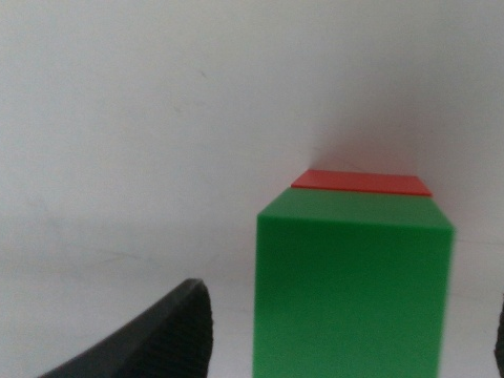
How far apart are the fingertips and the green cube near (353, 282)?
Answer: 9 mm
